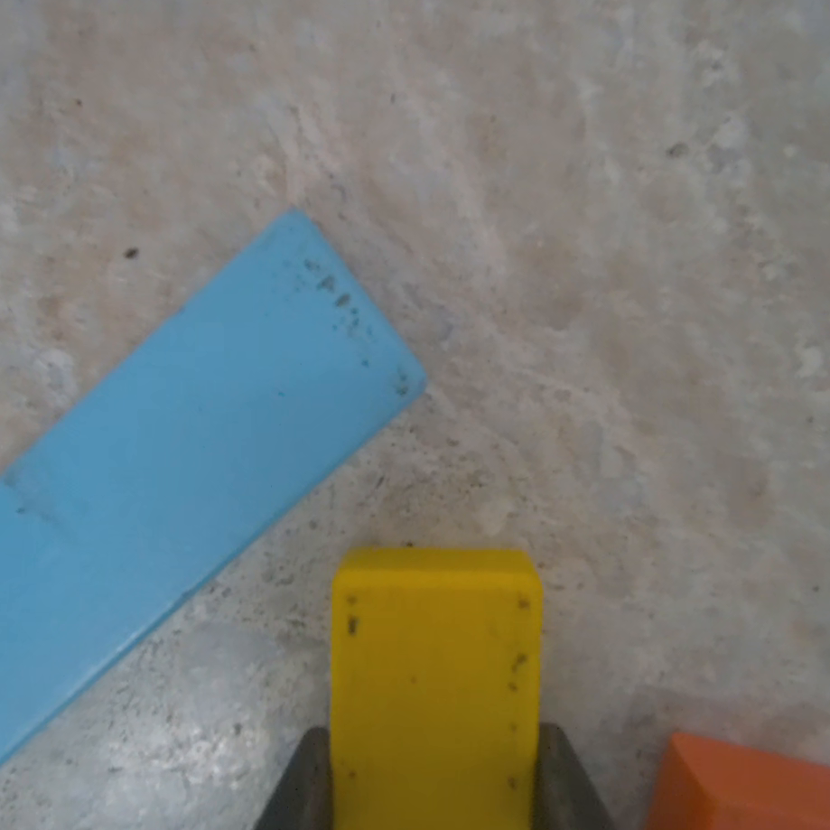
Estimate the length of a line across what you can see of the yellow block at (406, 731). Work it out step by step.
Physical size: about 2.8 cm
Edge pixels: (330, 730), (536, 734)
Apparent size = sqrt((536 - 330)^2 + (734 - 730)^2) = 206 px
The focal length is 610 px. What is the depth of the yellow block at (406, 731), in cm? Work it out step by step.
Distance from the camera = focal length * physical size / apparent size = 610 * 2.8 / 206 = 8.3 cm
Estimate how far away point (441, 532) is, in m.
0.097
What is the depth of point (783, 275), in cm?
9.3
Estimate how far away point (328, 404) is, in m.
0.081
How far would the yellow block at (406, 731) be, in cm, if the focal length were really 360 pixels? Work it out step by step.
Distance from the camera = focal length * physical size / apparent size = 360 * 2.8 / 206 = 4.9 cm
